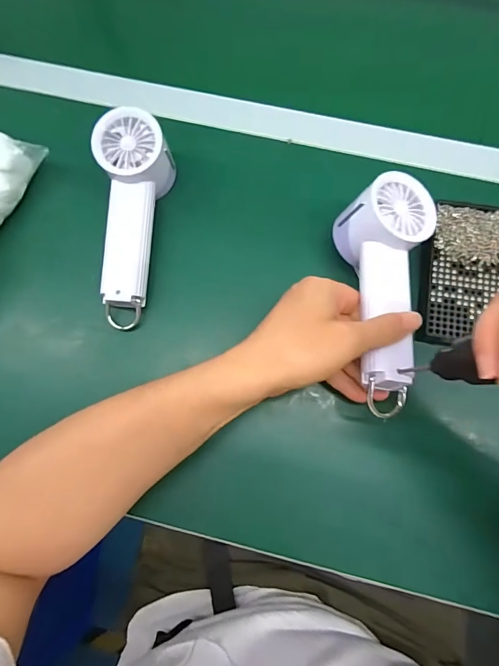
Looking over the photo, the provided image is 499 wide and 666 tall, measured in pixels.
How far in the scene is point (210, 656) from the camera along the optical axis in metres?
0.318

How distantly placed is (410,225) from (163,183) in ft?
0.762

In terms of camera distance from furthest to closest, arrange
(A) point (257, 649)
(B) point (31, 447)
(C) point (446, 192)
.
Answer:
(C) point (446, 192)
(A) point (257, 649)
(B) point (31, 447)

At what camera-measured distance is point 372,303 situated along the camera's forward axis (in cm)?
30.3

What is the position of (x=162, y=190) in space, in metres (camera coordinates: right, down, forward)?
(-0.087, -0.142, 0.383)

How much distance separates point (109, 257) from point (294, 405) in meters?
0.224

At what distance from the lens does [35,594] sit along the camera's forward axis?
289 millimetres

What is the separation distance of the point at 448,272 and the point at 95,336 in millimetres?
346

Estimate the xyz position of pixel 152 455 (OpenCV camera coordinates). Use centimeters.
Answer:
(-7.0, 8.8, 27.7)

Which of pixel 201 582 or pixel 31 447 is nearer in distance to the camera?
pixel 31 447

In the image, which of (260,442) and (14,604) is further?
(260,442)

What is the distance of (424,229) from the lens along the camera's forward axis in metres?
0.318

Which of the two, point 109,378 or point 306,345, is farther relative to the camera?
point 109,378

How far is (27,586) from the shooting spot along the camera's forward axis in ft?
0.930

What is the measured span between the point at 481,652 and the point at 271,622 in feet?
1.972

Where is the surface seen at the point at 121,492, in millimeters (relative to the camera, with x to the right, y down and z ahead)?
(-96, 119, 287)

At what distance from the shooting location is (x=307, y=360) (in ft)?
0.847

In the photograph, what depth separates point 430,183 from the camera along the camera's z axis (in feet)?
1.345

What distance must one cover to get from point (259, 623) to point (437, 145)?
1.682 ft

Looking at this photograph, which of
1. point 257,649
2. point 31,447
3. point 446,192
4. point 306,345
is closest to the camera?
point 306,345

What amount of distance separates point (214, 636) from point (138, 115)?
46.7 cm

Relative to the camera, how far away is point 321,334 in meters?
0.259

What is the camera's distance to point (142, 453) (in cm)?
27.4
